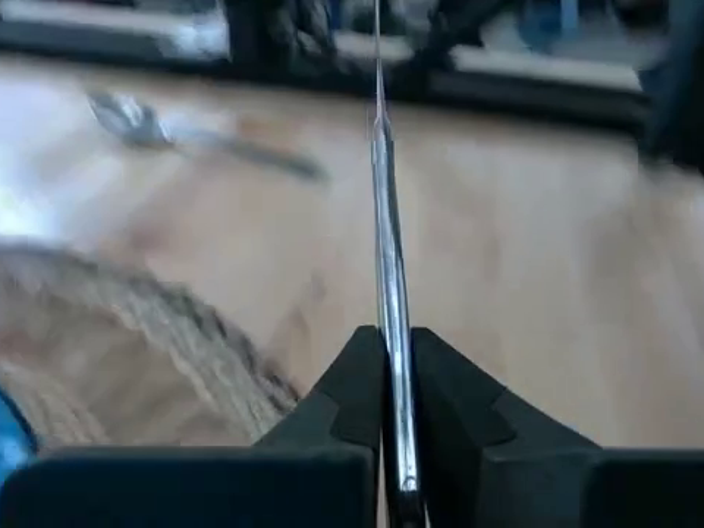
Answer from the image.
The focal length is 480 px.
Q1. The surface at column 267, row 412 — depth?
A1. 17.9 centimetres

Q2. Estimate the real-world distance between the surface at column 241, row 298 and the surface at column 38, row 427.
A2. 9.6 centimetres

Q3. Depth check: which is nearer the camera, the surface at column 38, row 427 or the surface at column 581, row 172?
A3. The surface at column 38, row 427

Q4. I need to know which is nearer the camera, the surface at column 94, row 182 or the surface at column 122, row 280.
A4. The surface at column 122, row 280

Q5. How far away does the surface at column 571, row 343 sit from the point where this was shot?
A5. 21.8 centimetres

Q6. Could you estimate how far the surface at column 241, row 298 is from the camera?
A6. 23.1 centimetres

